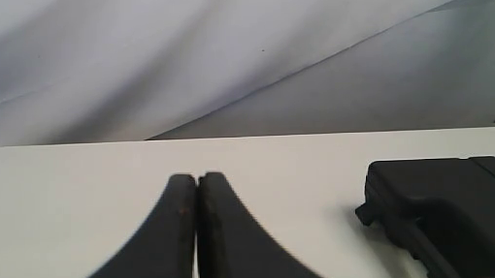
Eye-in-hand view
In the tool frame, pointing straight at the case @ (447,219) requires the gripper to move down.
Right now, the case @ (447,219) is 15.7 inches from the gripper tips.
